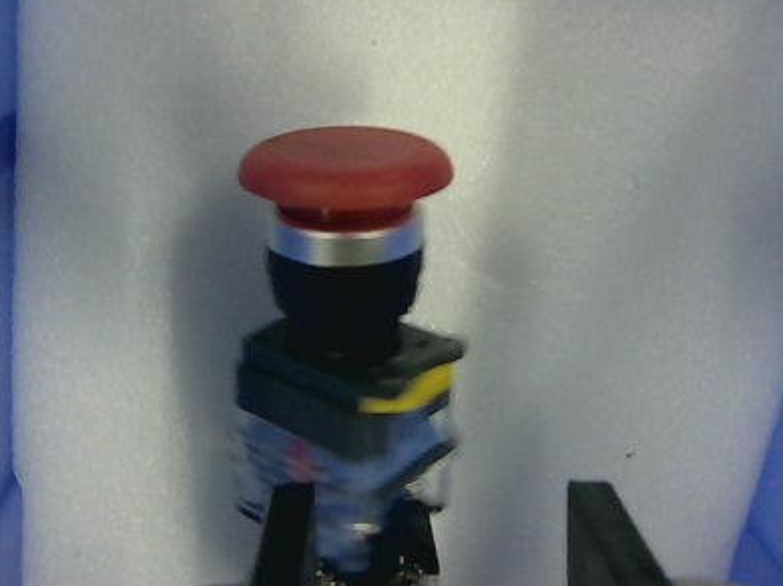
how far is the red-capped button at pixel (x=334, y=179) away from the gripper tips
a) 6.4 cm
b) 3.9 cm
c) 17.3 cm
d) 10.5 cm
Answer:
a)
